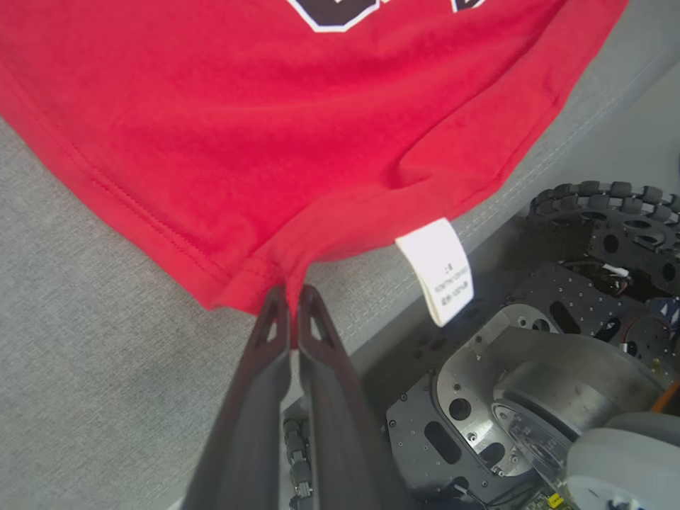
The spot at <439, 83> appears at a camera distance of 0.192 meters.
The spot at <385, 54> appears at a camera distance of 0.181 meters.
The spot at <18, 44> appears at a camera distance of 0.131 meters.
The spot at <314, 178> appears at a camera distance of 0.169 meters.
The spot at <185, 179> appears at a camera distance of 0.149 meters.
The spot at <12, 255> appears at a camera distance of 0.136 meters.
